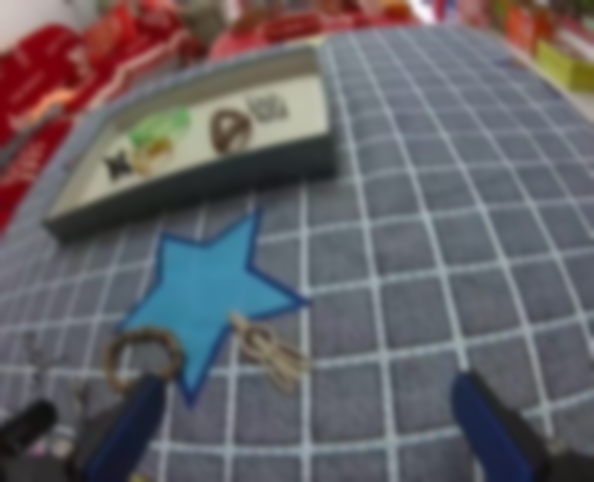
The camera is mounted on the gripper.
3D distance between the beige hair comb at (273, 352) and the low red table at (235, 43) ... 113.6cm
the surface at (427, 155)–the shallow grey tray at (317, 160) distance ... 8.4cm
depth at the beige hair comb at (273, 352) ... 16.7cm
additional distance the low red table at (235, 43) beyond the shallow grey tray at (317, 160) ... 76.7cm
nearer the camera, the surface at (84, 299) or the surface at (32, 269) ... The surface at (84, 299)
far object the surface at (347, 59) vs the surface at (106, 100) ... The surface at (106, 100)
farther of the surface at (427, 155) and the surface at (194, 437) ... The surface at (427, 155)
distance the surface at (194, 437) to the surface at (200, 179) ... 17.8cm
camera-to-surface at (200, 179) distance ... 24.6cm
